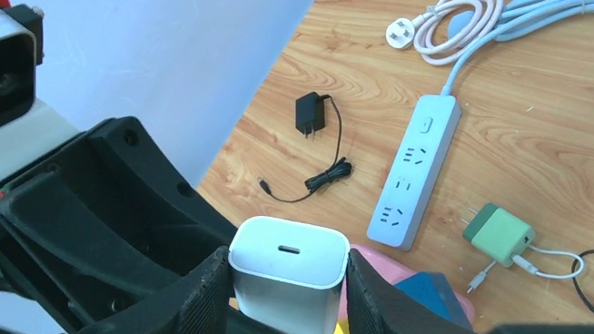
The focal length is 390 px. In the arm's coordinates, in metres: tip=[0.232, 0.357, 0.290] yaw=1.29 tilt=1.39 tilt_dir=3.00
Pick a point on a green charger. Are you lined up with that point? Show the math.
Green charger: pixel (497, 232)
Spot straight below the gripper: (289, 258)
Gap right in the image ~ 0.041 m
Gap up in the image ~ 0.086 m
Image right, in the arm's axes = (cos(yaw), sin(yaw)) = (cos(1.29), sin(1.29)) = (0.277, 0.961)
Image up, in the arm's axes = (-sin(yaw), cos(yaw)) = (-0.961, 0.277)
Move = gap right * image right + gap up * image up = 0.041 * (0.277, 0.961) + 0.086 * (-0.961, 0.277) = (-0.071, 0.063) m
Goal = tip + move = (0.232, 0.357) + (-0.071, 0.063) = (0.161, 0.420) m
Length of the move = sqrt((-0.071)**2 + 0.063**2) = 0.095 m
Lined up (within 0.02 m)? 0.095 >= 0.02, so no
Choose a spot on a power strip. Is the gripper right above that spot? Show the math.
Power strip: pixel (400, 207)
Spot straight below the gripper: (289, 258)
Gap right in the image ~ -0.043 m, after correcting for the viewing angle (in raw pixels, the point is right of the landing spot)
Gap up in the image ~ 0.135 m
Image right, in the arm's axes = (cos(yaw), sin(yaw)) = (cos(1.29), sin(1.29)) = (0.277, 0.961)
Image up, in the arm's axes = (-sin(yaw), cos(yaw)) = (-0.961, 0.277)
Move = gap right * image right + gap up * image up = -0.043 * (0.277, 0.961) + 0.135 * (-0.961, 0.277) = (-0.142, -0.004) m
Goal = tip + move = (0.232, 0.357) + (-0.142, -0.004) = (0.090, 0.353) m
Length of the move = sqrt((-0.142)**2 + (-0.004)**2) = 0.142 m
Lined up (within 0.02 m)? 0.142 >= 0.02, so no
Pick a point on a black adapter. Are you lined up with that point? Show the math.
Black adapter: pixel (310, 104)
Spot straight below the gripper: (289, 258)
Gap right in the image ~ -0.154 m, after correcting for the viewing angle (in raw pixels, the point is right of the landing spot)
Gap up in the image ~ 0.329 m
Image right, in the arm's axes = (cos(yaw), sin(yaw)) = (cos(1.29), sin(1.29)) = (0.277, 0.961)
Image up, in the arm's axes = (-sin(yaw), cos(yaw)) = (-0.961, 0.277)
Move = gap right * image right + gap up * image up = -0.154 * (0.277, 0.961) + 0.329 * (-0.961, 0.277) = (-0.359, -0.057) m
Goal = tip + move = (0.232, 0.357) + (-0.359, -0.057) = (-0.127, 0.300) m
Length of the move = sqrt((-0.359)**2 + (-0.057)**2) = 0.363 m
Lined up (within 0.02 m)? 0.363 >= 0.02, so no
